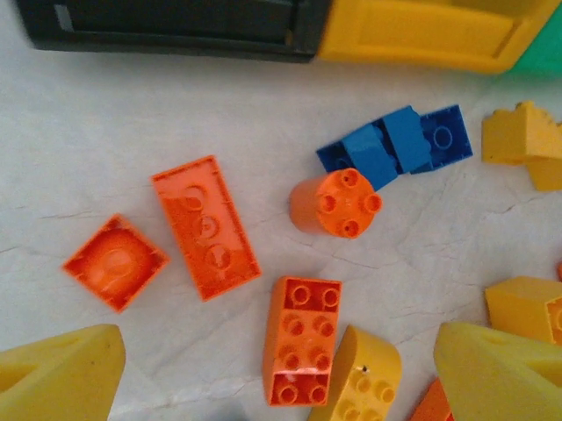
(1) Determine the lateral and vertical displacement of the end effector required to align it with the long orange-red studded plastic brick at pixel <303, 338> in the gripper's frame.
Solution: right by 0.5 inches; down by 2.3 inches
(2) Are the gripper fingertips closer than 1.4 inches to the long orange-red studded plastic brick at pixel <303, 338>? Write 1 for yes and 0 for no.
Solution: 0
